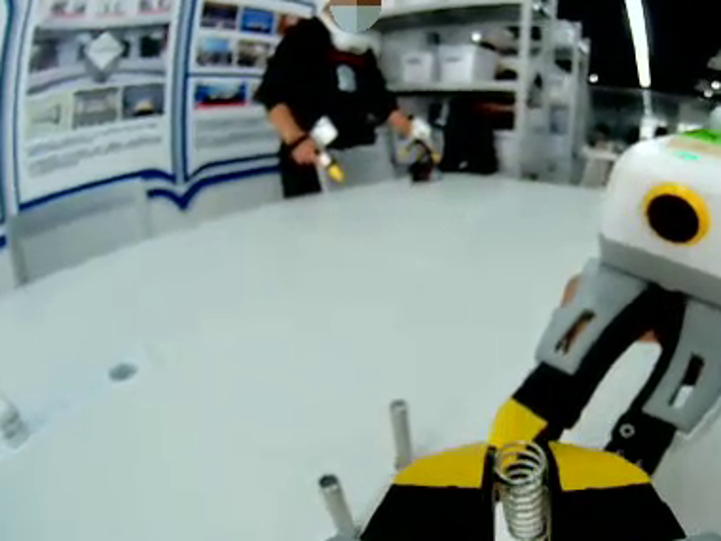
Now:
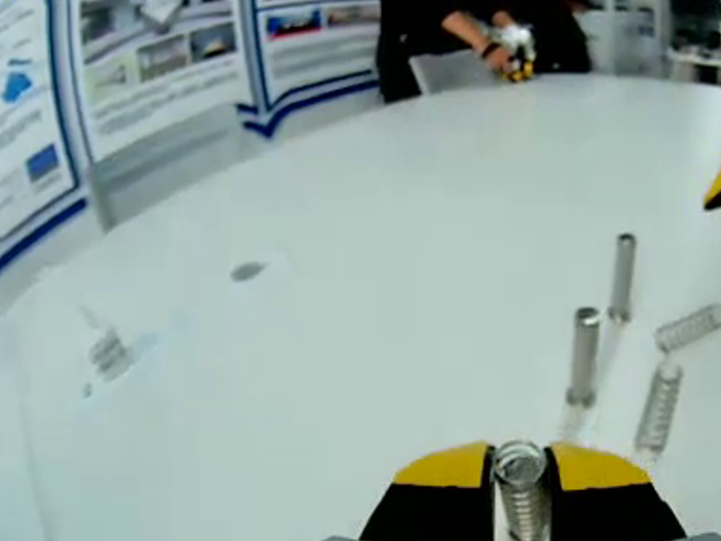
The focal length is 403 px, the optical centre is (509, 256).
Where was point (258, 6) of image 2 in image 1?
[190, 71]
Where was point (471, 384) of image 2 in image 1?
[267, 513]
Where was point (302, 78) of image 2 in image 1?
[221, 153]
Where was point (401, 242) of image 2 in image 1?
[245, 367]
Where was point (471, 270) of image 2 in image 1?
[293, 406]
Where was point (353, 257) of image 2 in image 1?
[205, 376]
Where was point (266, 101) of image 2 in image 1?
[184, 171]
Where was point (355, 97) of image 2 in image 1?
[269, 179]
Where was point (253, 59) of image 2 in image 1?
[177, 126]
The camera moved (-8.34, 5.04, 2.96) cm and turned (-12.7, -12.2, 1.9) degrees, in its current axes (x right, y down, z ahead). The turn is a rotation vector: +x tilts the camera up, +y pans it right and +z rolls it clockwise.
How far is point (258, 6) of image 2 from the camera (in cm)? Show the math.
Match in image 1: (190, 71)
Lens distortion: too large to triangulate
Estimated depth: about 146.3 cm
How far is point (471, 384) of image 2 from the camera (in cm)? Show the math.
Match in image 1: (267, 513)
Lens distortion: too large to triangulate
Estimated depth: about 21.5 cm
